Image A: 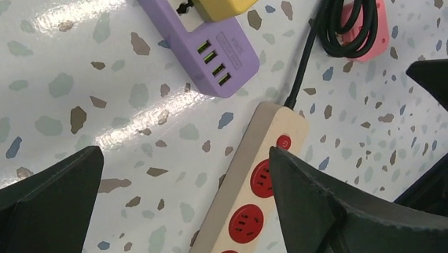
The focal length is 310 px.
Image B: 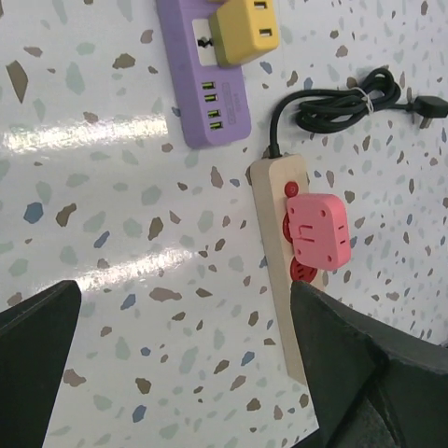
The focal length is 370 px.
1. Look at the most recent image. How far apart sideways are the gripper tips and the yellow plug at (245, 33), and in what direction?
Lining my fingers up with the yellow plug at (245, 33) takes a sideways move of 0.04 m to the right.
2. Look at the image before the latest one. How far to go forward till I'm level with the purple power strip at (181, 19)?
The axial distance from the jaws to the purple power strip at (181, 19) is 0.11 m.
